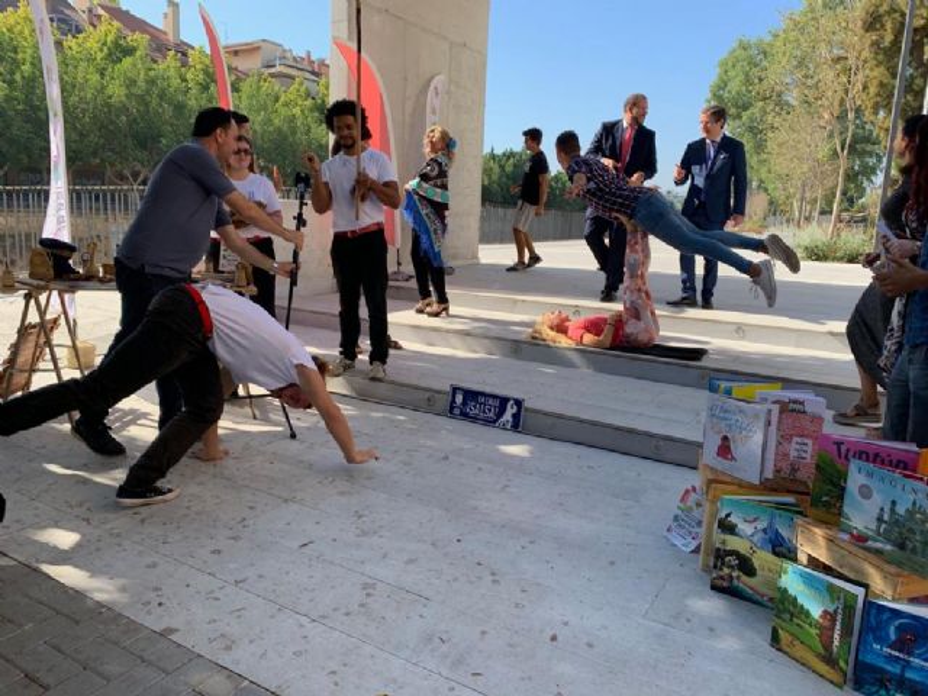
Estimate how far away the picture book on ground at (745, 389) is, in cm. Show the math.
Edges: (708, 384), (781, 389)
True span ≈ 30.6 cm
Span in the image = sqrt((781 - 708)^2 + (389 - 384)^2) = 73 px
Focal length ≈ 690 px
Depth = focal length * true span / span in the image = 690 * 30.6 / 73 = 289.2 cm
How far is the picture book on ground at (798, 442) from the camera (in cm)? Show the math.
Edges: (798, 395), (792, 490)
True span ≈ 36.6 cm
Span in the image = sqrt((798 - 792)^2 + (490 - 395)^2) = 95 px
Depth = focal length * true span / span in the image = 690 * 36.6 / 95 = 265.8 cm
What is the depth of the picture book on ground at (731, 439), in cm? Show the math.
Edges: (742, 400), (733, 478)
True span ≈ 31.1 cm
Span in the image = sqrt((742 - 733)^2 + (478 - 400)^2) = 79 px
Depth = focal length * true span / span in the image = 690 * 31.1 / 79 = 271.6 cm
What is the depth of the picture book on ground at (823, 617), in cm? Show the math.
Edges: (785, 562), (843, 687)
True span ≈ 42.8 cm
Span in the image = sqrt((843 - 785)^2 + (687 - 562)^2) = 138 px
Depth = focal length * true span / span in the image = 690 * 42.8 / 138 = 214.0 cm
